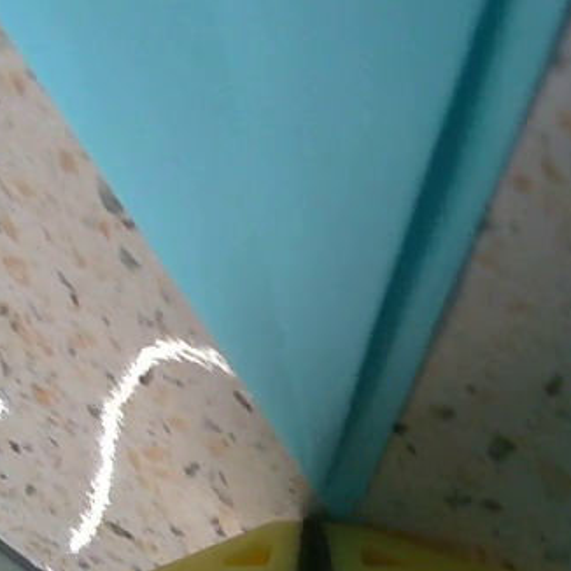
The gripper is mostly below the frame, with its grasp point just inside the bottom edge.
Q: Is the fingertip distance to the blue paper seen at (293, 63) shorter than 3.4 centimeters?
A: no
